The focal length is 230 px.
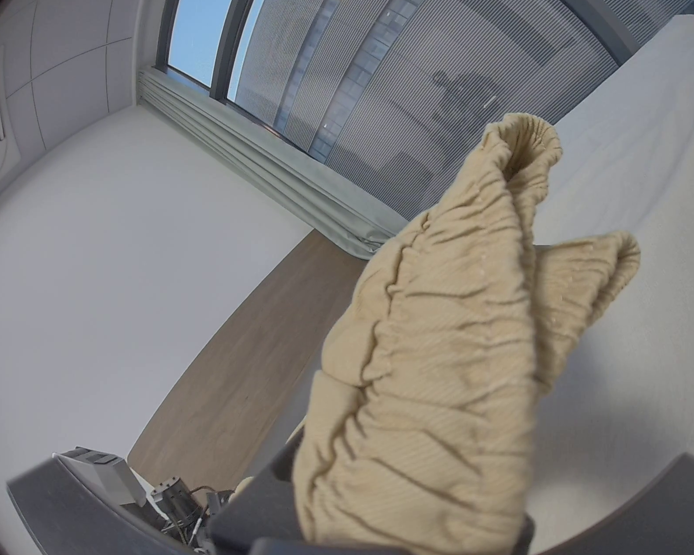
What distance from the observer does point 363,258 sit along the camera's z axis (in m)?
1.244

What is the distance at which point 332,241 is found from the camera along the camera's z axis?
1.262 metres

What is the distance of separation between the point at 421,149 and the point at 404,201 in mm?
289

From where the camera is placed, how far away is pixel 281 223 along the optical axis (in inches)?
50.87

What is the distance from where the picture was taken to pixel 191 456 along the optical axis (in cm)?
60.7

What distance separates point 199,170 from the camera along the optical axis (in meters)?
1.257

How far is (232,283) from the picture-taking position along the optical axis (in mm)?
1022

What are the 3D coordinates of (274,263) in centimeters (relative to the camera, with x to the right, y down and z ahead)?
(-37.6, -7.5, 115.4)

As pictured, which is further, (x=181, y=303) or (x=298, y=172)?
(x=298, y=172)

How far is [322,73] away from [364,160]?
1.647 feet

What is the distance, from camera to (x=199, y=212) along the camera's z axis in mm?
1126

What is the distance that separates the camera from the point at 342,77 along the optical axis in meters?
0.874

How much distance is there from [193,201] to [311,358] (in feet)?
3.538

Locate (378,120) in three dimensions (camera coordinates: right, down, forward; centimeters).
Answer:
(13.6, -75.3, 96.0)

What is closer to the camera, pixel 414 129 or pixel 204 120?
pixel 414 129

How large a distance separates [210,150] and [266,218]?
0.749 m

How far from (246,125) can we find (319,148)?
1.445ft

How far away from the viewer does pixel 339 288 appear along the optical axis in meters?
1.184

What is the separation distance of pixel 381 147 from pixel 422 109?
27.7 centimetres

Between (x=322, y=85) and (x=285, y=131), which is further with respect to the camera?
(x=285, y=131)

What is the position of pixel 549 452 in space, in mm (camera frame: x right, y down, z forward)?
(190, 170, 131)
